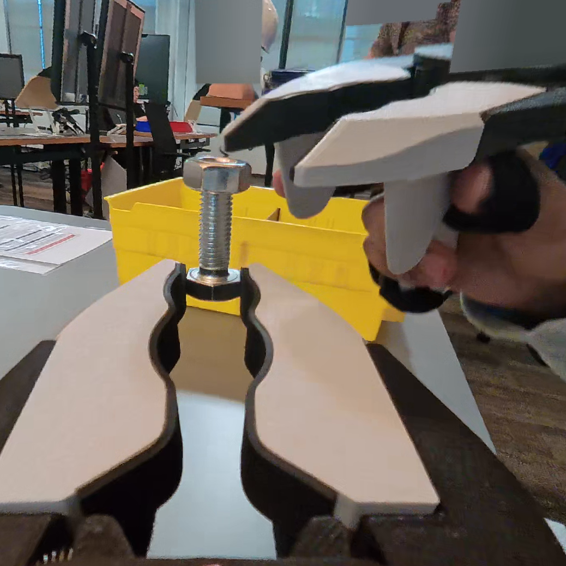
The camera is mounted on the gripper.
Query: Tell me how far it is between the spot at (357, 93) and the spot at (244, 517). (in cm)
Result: 20.1
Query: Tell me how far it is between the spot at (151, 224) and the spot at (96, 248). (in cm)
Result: 23.3
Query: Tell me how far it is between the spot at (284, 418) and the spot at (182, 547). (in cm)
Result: 16.1
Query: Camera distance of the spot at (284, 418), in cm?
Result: 7.7
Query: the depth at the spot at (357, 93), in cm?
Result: 17.8
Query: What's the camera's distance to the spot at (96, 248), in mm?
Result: 596
